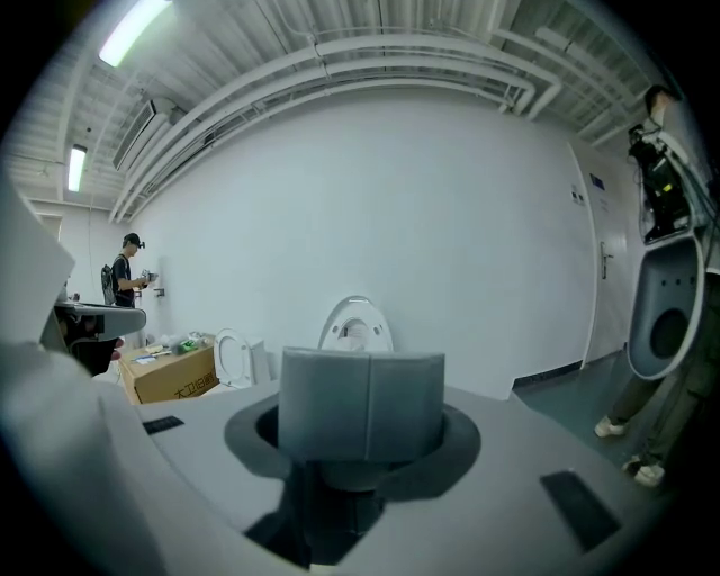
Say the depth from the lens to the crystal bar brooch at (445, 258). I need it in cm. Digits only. Crystal bar brooch not found
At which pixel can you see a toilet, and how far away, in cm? (356, 327), 95.2 cm
